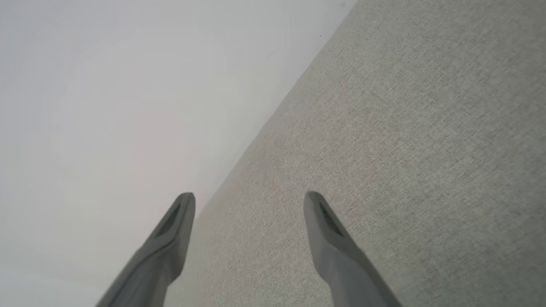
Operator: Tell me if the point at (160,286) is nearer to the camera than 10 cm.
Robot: Yes
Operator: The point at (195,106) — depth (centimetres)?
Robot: Around 59.9 cm
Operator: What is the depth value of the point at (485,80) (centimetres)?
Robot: Around 17.2 cm
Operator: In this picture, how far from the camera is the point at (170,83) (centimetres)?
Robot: Around 56.2 cm
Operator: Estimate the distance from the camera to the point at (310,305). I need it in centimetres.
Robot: Around 20.4 cm
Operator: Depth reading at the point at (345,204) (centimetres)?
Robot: Around 21.6 cm
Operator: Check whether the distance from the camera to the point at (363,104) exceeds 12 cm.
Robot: Yes
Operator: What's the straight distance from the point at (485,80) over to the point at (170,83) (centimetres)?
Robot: Around 53.5 cm
